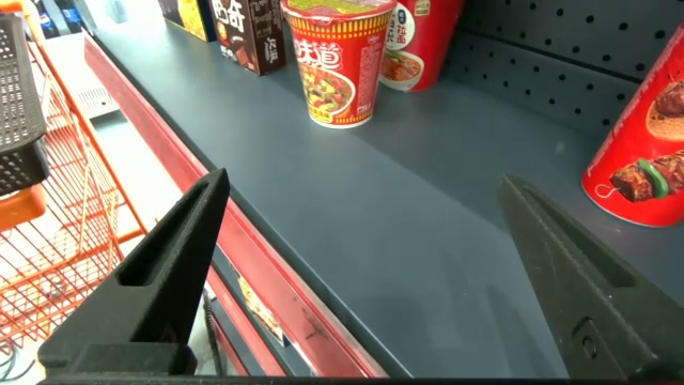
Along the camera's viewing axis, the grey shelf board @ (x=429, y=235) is 0.224m out.
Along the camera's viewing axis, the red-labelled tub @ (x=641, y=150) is 0.199m out.
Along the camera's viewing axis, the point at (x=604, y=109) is 0.278m out.
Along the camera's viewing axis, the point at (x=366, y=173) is 0.266m out.
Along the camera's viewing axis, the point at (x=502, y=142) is 0.286m out.
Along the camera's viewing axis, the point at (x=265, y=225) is 0.238m out.
